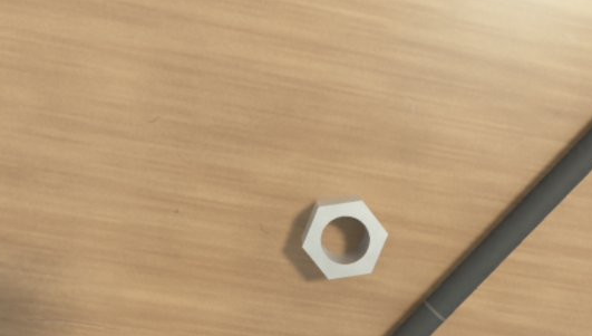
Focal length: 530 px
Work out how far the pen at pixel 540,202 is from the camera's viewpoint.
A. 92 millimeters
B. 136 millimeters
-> B. 136 millimeters
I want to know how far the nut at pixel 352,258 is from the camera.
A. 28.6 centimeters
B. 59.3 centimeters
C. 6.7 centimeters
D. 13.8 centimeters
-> D. 13.8 centimeters
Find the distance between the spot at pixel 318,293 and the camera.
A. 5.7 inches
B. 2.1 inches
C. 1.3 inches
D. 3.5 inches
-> A. 5.7 inches
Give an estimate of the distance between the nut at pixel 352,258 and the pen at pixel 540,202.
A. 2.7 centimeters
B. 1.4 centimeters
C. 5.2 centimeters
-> C. 5.2 centimeters
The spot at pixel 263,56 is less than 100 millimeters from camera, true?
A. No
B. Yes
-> A. No
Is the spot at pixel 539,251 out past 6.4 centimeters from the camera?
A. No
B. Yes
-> B. Yes
